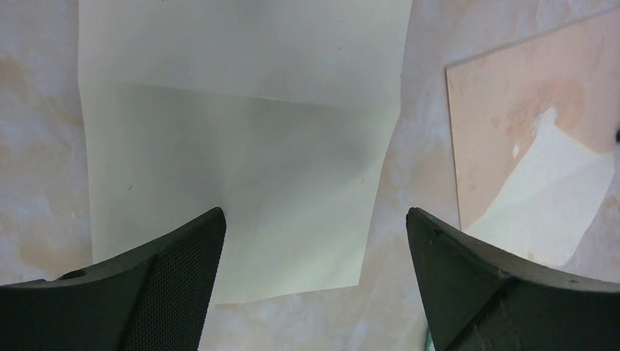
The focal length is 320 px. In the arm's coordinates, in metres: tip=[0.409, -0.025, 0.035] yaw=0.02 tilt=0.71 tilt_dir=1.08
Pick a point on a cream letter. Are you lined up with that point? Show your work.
Cream letter: at (242, 131)
Spot straight below the gripper: (300, 202)
Gap right in the picture ≈ -0.028 m
Gap up in the picture ≈ 0.039 m
Picture right, in the arm's axes = (cos(yaw), sin(yaw)) = (cos(0.02), sin(0.02)) = (1.000, 0.020)
Picture up, in the arm's axes = (-sin(yaw), cos(yaw)) = (-0.020, 1.000)
Move = gap right × picture right + gap up × picture up = -0.028 × (1.000, 0.020) + 0.039 × (-0.020, 1.000) = (-0.029, 0.038) m
Goal = tip + move = (0.409, -0.025) + (-0.029, 0.038) = (0.380, 0.013) m
Distance to move = √((-0.029)² + 0.038²) = 0.048 m
Lined up (within 0.02 m)? 0.048 ≥ 0.02, so no
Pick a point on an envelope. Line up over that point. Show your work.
Envelope: at (526, 125)
Spot straight below the gripper: (300, 202)
Gap right in the picture ≈ 0.162 m
Gap up in the picture ≈ 0.036 m
Picture right, in the arm's axes = (cos(yaw), sin(yaw)) = (cos(0.02), sin(0.02)) = (1.000, 0.020)
Picture up, in the arm's axes = (-sin(yaw), cos(yaw)) = (-0.020, 1.000)
Move = gap right × picture right + gap up × picture up = 0.162 × (1.000, 0.020) + 0.036 × (-0.020, 1.000) = (0.161, 0.039) m
Goal = tip + move = (0.409, -0.025) + (0.161, 0.039) = (0.570, 0.014) m
Distance to move = √(0.161² + 0.039²) = 0.166 m
Lined up already (within 0.02 m)? 0.166 ≥ 0.02, so no
